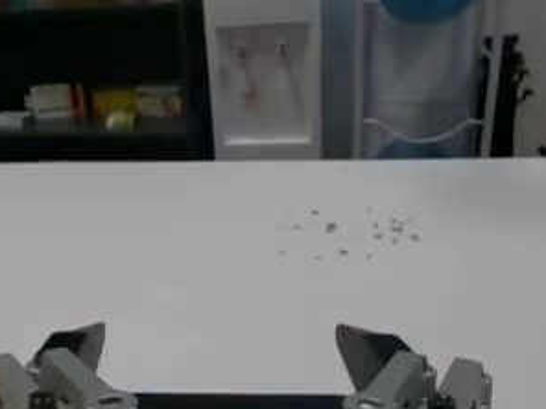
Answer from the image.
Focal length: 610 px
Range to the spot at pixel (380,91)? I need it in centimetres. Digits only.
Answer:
193.5
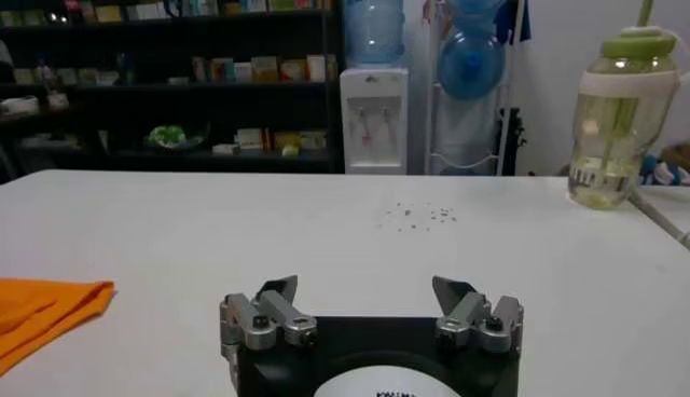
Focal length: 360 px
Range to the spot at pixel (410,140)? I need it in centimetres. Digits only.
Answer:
194.3
